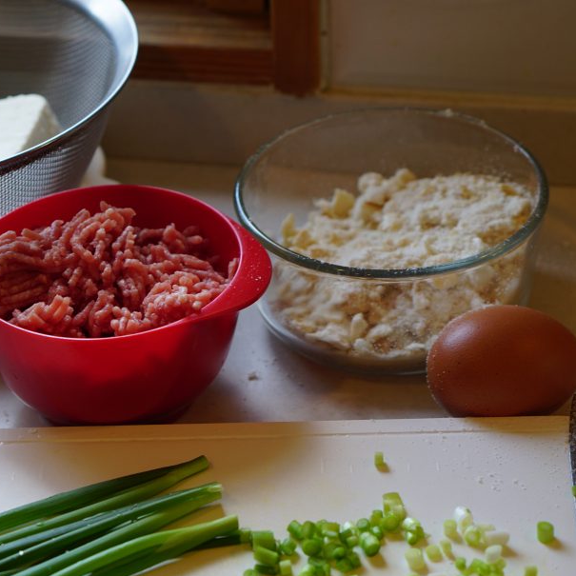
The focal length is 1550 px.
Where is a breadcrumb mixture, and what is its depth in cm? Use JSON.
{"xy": [400, 244], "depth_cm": 65.8}
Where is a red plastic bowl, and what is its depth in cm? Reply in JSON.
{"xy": [128, 358], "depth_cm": 58.5}
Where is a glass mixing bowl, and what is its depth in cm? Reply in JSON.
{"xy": [366, 292], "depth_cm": 63.0}
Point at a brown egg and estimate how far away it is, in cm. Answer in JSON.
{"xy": [504, 364], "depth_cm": 58.6}
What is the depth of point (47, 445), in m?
0.61
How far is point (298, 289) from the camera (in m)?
0.65
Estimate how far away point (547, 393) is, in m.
0.59
